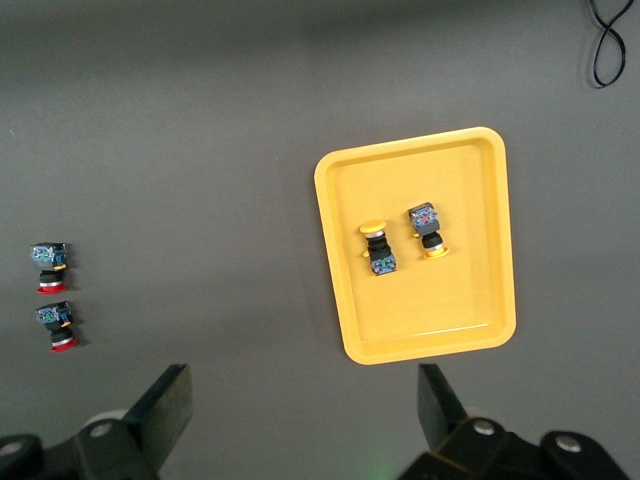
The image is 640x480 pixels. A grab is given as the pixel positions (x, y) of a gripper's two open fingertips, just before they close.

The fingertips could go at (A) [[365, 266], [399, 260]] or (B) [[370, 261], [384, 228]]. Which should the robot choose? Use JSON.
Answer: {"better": "A", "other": "too_narrow"}

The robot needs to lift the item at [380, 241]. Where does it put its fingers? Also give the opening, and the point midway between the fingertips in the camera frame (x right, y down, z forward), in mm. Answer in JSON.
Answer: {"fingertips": [[360, 249], [395, 240]], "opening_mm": 54, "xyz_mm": [82, 6, 586]}

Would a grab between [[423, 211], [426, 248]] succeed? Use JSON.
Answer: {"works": false, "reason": "too_narrow"}

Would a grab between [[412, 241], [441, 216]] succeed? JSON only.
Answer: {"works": true}

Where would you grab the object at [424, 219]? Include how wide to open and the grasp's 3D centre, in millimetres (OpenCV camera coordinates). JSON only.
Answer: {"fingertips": [[407, 236], [443, 223]], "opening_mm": 57, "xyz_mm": [152, -17, 578]}

